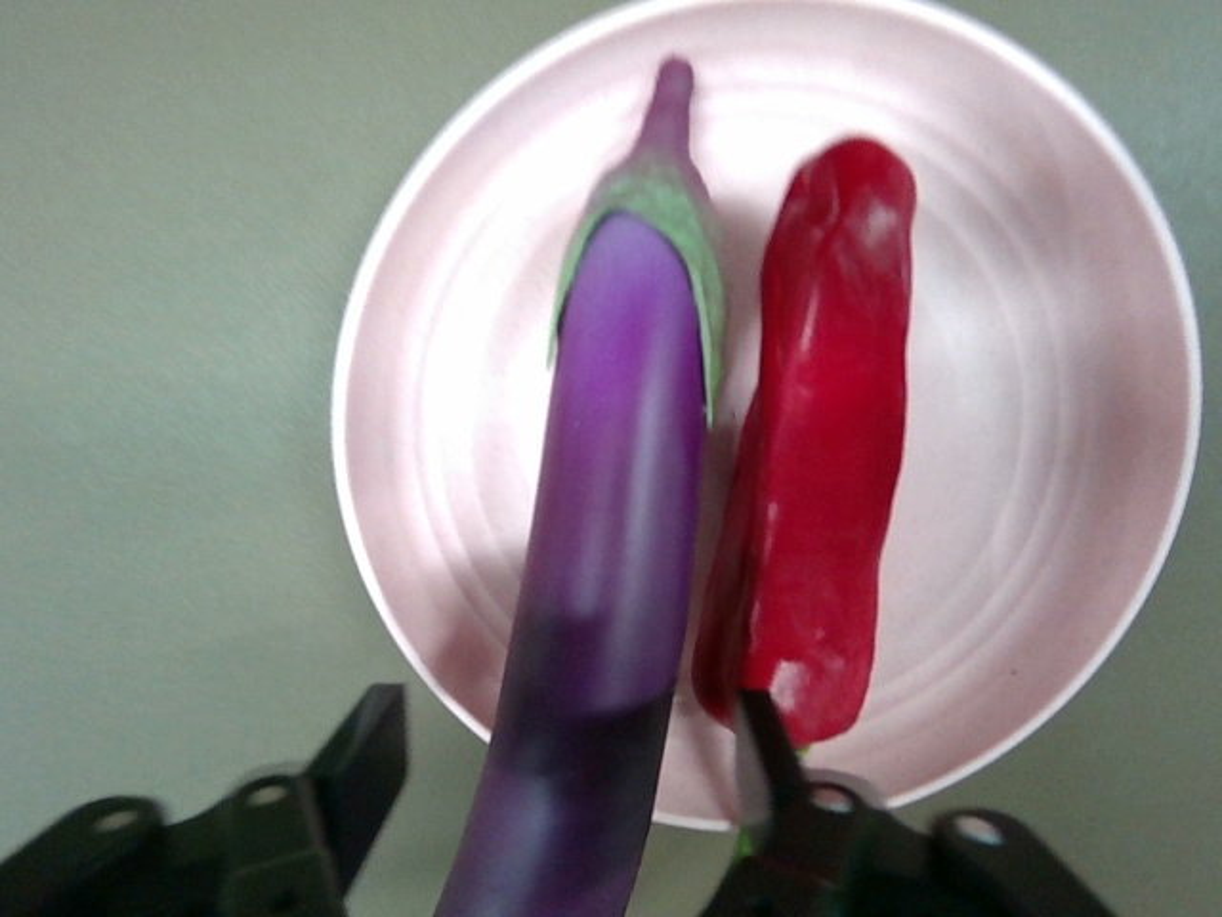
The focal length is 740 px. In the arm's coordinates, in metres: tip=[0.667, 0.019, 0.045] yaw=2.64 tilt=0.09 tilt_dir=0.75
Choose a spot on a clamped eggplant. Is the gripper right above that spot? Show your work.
Clamped eggplant: pixel (602, 574)
Spot straight below the gripper: (570, 746)
Error right in the picture ≈ 0.009 m
Error up in the picture ≈ 0.044 m
Picture right, in the arm's axes = (cos(yaw), sin(yaw)) = (cos(2.64), sin(2.64)) = (-0.877, 0.481)
Picture up, in the arm's axes = (-sin(yaw), cos(yaw)) = (-0.481, -0.877)
Move = error right × picture right + error up × picture up = 0.009 × (-0.877, 0.481) + 0.044 × (-0.481, -0.877) = (-0.029, -0.034) m
Target = tip + move = (0.667, 0.019) + (-0.029, -0.034) = (0.638, -0.015) m
Distance to move = √((-0.029)² + (-0.034)²) = 0.045 m
Lined up (within 0.02 m)? 0.045 ≥ 0.02, so no
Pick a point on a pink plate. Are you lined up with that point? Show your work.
Pink plate: pixel (1068, 383)
Spot straight below the gripper: (570, 746)
Error right in the picture ≈ 0.122 m
Error up in the picture ≈ 0.076 m
Picture right, in the arm's axes = (cos(yaw), sin(yaw)) = (cos(2.64), sin(2.64)) = (-0.877, 0.481)
Picture up, in the arm's axes = (-sin(yaw), cos(yaw)) = (-0.481, -0.877)
Move = error right × picture right + error up × picture up = 0.122 × (-0.877, 0.481) + 0.076 × (-0.481, -0.877) = (-0.144, -0.008) m
Target = tip + move = (0.667, 0.019) + (-0.144, -0.008) = (0.523, 0.011) m
Distance to move = √((-0.144)² + (-0.008)²) = 0.144 m
Lined up (within 0.02 m)? 0.144 ≥ 0.02, so no
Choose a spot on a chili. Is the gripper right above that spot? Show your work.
Chili: pixel (821, 516)
Spot straight below the gripper: (570, 746)
Error right in the picture ≈ 0.056 m
Error up in the picture ≈ 0.050 m
Picture right, in the arm's axes = (cos(yaw), sin(yaw)) = (cos(2.64), sin(2.64)) = (-0.877, 0.481)
Picture up, in the arm's axes = (-sin(yaw), cos(yaw)) = (-0.481, -0.877)
Move = error right × picture right + error up × picture up = 0.056 × (-0.877, 0.481) + 0.050 × (-0.481, -0.877) = (-0.073, -0.017) m
Target = tip + move = (0.667, 0.019) + (-0.073, -0.017) = (0.594, 0.002) m
Distance to move = √((-0.073)² + (-0.017)²) = 0.075 m
Lined up (within 0.02 m)? 0.075 ≥ 0.02, so no
